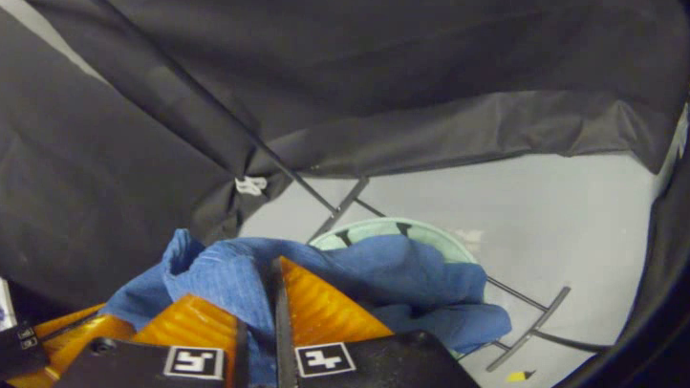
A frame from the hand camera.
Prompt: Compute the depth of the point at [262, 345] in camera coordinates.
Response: About 9.4 centimetres

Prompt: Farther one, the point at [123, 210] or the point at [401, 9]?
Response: The point at [123, 210]

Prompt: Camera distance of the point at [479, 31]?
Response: About 48.5 centimetres

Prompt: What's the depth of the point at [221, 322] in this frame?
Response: About 9.2 centimetres

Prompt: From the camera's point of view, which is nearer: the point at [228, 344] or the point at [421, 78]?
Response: The point at [228, 344]

